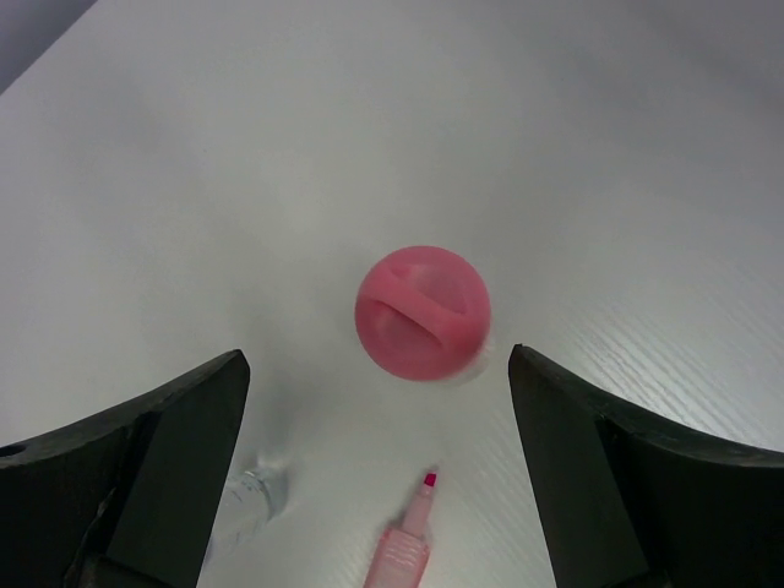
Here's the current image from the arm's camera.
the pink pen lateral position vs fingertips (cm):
right by 0.9
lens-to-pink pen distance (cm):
24.4
